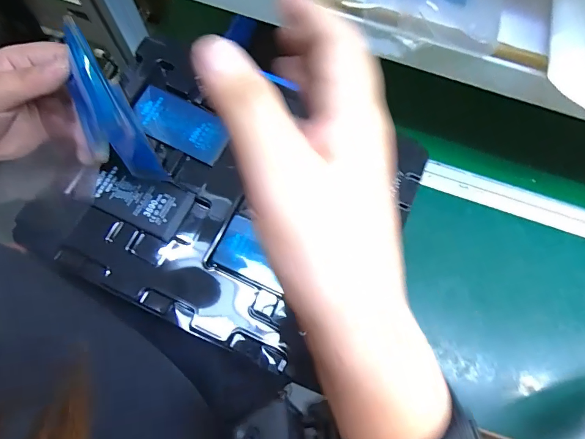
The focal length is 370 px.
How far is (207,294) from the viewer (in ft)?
0.929

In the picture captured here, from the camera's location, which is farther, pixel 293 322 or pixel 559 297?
pixel 559 297

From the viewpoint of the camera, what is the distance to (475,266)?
532 mm

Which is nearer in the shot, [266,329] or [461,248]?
[266,329]

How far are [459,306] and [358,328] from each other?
451 mm

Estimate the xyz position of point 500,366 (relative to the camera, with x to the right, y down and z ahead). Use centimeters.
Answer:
(28.0, 19.8, 50.2)

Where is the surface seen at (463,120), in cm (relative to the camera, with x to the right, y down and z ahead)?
(32.5, -18.9, 70.9)

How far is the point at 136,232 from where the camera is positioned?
0.295 m

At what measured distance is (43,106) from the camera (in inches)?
10.86

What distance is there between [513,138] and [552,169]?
0.087m

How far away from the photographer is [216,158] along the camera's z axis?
316mm

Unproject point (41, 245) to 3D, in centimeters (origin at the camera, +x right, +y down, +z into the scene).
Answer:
(-19.1, 2.0, 28.3)

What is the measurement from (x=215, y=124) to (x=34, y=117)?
0.445 ft

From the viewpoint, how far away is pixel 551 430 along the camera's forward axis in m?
0.499

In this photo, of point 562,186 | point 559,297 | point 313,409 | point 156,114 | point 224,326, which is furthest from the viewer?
point 562,186

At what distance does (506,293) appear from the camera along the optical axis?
0.523 metres

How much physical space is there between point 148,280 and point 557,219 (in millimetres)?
576

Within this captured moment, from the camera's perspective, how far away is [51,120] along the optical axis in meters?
0.287

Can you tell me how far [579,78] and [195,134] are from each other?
34.9 cm

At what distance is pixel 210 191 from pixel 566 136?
64.5cm

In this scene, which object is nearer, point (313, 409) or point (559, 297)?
point (313, 409)

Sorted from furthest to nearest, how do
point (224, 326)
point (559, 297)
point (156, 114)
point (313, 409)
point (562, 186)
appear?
point (562, 186) > point (559, 297) > point (156, 114) > point (224, 326) > point (313, 409)

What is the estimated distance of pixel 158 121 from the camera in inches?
12.72
